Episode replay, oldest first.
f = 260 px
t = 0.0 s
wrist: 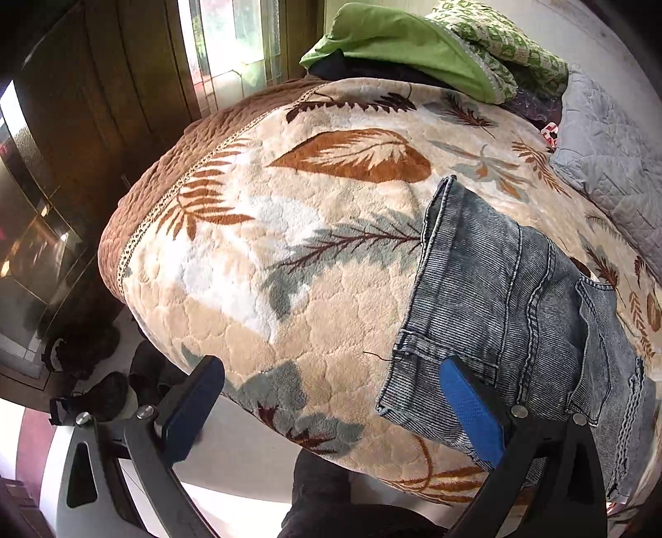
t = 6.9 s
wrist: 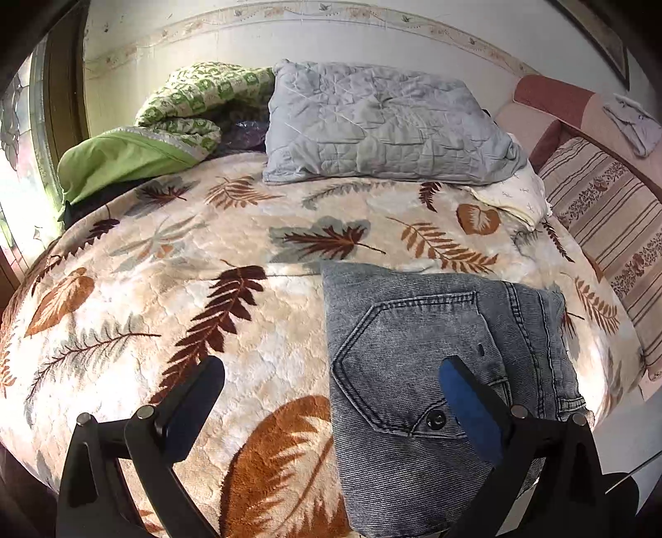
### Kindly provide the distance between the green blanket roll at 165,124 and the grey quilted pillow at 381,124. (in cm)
49.8

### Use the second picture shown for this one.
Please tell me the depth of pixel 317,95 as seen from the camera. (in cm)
47.2

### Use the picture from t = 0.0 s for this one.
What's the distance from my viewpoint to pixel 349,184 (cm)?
21.8

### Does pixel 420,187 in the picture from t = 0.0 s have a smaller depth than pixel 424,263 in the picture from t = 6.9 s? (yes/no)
yes

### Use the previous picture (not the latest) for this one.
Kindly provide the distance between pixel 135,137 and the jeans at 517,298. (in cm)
75.2

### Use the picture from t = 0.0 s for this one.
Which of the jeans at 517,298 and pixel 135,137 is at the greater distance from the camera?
pixel 135,137

